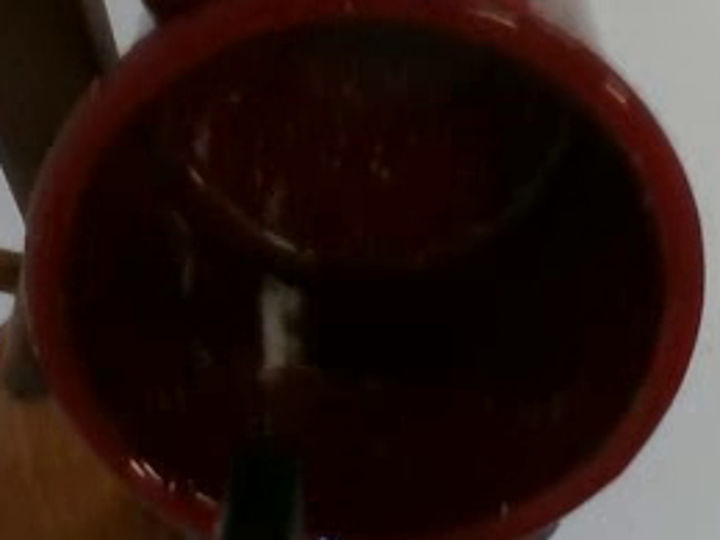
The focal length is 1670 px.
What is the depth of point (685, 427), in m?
0.49
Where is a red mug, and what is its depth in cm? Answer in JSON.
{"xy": [358, 220], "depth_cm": 32.2}
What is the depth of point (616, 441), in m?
0.26
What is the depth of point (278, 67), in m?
0.31
